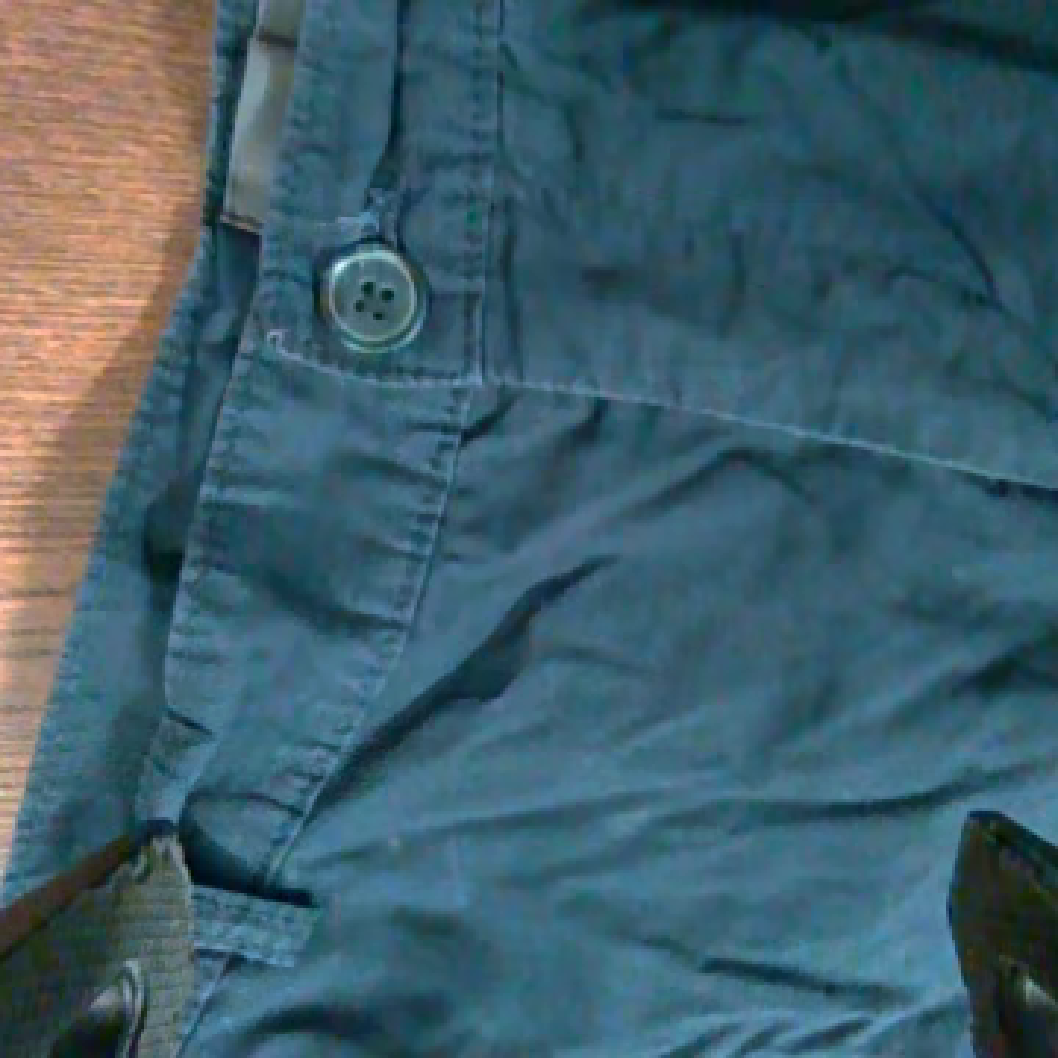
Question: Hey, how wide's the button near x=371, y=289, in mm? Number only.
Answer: 18

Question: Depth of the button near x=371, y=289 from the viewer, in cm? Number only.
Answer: 17.3

